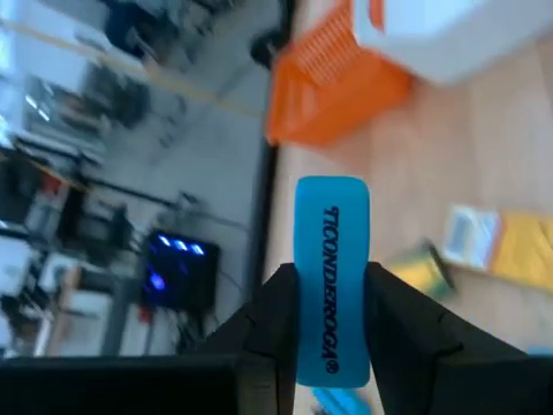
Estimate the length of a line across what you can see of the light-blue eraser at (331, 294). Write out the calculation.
True size ≈ 5.7 cm
Edge pixels: (330, 176), (332, 387)
Size in the image = √((332 − 330)² + (387 − 176)²) = 211 px
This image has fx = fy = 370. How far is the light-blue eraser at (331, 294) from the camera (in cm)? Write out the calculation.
Depth = focal length × true size ÷ size in the image = 370 × 5.7 ÷ 211 = 10.0 cm
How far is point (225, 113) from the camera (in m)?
3.367
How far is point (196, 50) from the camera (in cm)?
474.5
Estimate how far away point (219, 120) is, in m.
3.422
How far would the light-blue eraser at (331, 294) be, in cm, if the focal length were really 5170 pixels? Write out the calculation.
Depth = focal length × true size ÷ size in the image = 5170 × 5.7 ÷ 211 = 139.7 cm
